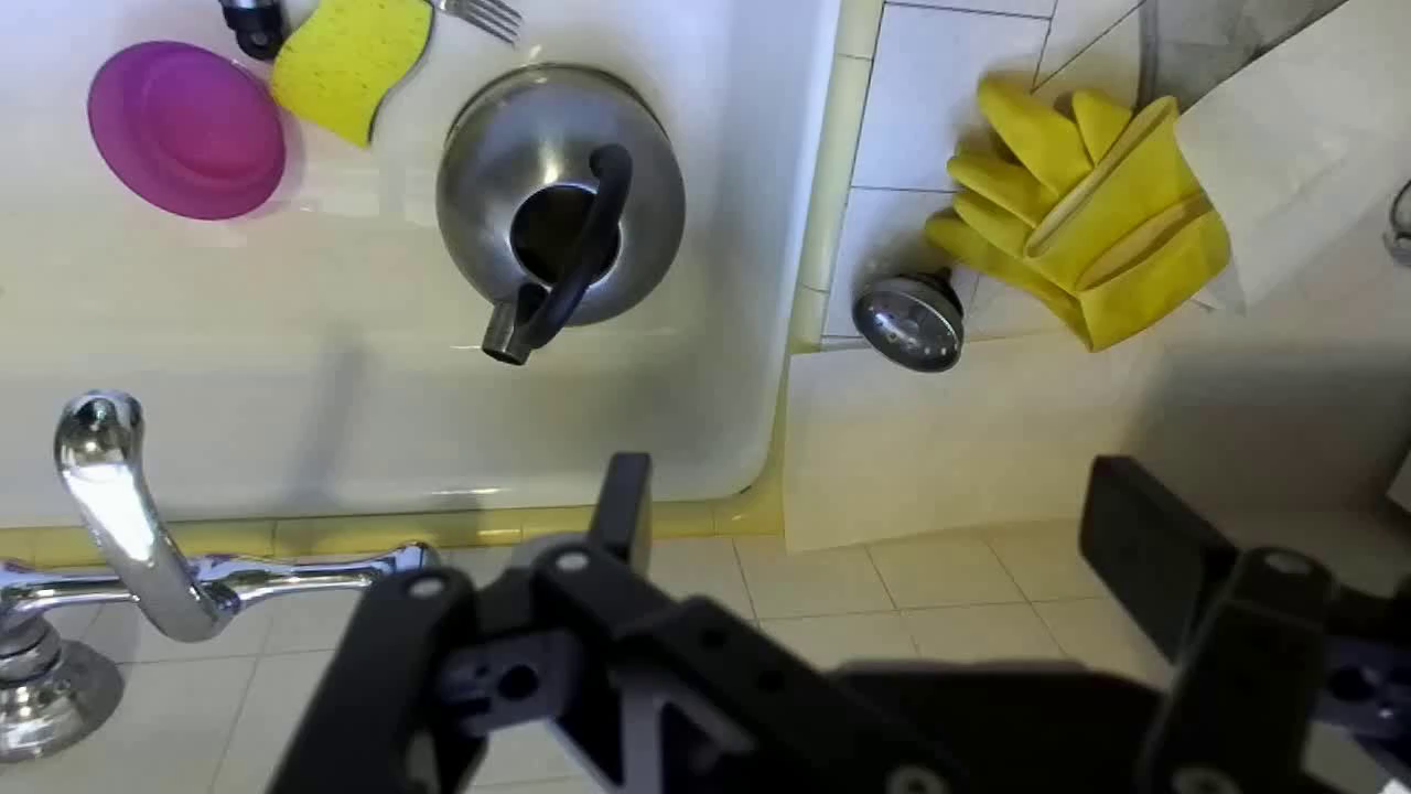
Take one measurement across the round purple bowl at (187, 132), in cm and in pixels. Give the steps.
Actual size ≈ 12.1 cm
Edge pixels: (151, 203), (223, 58)
Size in pixels = √((223 - 151)² + (203 - 58)²) = 162 px
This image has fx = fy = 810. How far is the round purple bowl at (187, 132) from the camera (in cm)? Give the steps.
Depth = focal length · actual size / size in pixels = 810 · 12.1 / 162 = 60.5 cm
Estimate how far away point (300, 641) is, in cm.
54.3
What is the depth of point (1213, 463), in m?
0.714
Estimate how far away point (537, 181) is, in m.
0.555
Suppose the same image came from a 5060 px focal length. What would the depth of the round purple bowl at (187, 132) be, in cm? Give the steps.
Depth = focal length · actual size / size in pixels = 5060 · 12.1 / 162 = 377.9 cm
